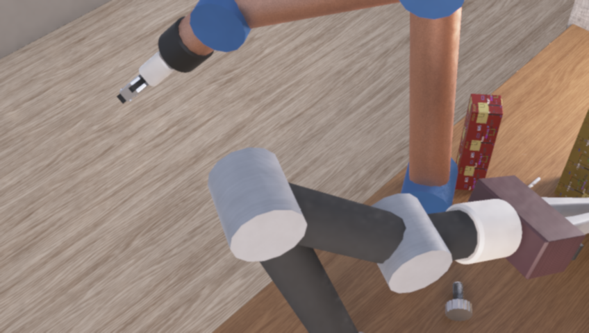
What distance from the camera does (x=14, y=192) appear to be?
6.715ft

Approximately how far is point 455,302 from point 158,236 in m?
1.12

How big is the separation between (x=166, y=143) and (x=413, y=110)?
56.35 inches

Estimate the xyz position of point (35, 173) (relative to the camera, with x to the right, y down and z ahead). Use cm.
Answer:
(-80.6, 2.3, 209.3)

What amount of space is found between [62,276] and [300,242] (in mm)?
1459

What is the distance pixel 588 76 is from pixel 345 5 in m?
0.79

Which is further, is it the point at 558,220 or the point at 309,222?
the point at 558,220

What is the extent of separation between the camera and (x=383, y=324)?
1.00 m

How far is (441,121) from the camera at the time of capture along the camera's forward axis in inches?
32.77

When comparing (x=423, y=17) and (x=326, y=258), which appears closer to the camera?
(x=423, y=17)

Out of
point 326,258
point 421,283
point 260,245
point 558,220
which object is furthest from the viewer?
point 326,258

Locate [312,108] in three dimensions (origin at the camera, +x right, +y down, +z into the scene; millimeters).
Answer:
(59, -193, 2236)

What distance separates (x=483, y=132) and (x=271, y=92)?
131.1 cm

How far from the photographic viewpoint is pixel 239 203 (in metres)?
0.51

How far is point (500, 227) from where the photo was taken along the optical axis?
2.128 feet

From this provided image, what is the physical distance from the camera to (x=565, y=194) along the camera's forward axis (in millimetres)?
1136

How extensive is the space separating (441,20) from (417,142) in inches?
7.72

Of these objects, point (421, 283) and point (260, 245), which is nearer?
point (260, 245)

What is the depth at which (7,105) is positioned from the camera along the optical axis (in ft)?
7.55

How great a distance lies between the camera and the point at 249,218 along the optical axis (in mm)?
500

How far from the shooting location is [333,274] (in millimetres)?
1065

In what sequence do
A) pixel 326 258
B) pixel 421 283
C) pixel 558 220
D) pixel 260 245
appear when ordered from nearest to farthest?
1. pixel 260 245
2. pixel 421 283
3. pixel 558 220
4. pixel 326 258

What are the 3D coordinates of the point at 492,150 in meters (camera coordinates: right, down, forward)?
(0.317, -0.026, 1.082)
